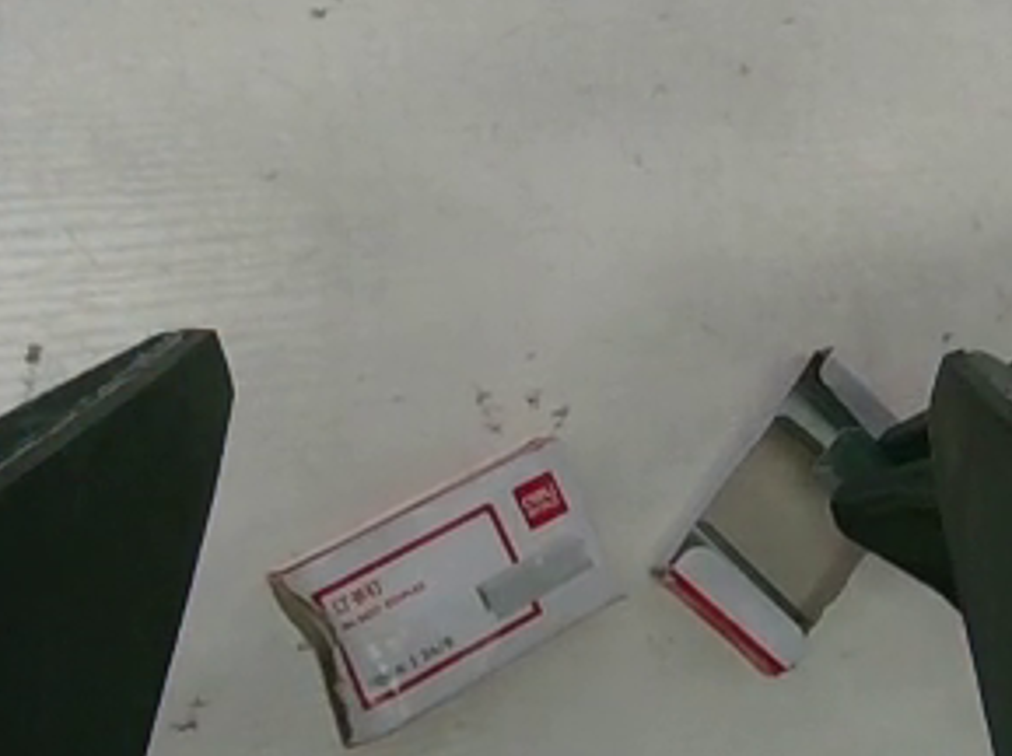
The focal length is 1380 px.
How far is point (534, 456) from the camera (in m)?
0.303
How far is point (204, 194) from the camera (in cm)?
29.9
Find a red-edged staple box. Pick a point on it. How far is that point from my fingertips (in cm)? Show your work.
Where the fingertips would meet: pixel (573, 377), depth ≈ 14.9 cm
Red-edged staple box: pixel (453, 586), depth ≈ 29.1 cm
Forward = object depth - fingertip depth = 29.1 - 14.9 = 14.2 cm
Right of the fingertips ≈ -3.0 cm
Down from the fingertips ≈ 6.1 cm
Distance = √(forward² + right² + down²) = √(14.2² + (-3.0)² + 6.1²) = 15.7 cm
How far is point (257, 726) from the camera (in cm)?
28.2
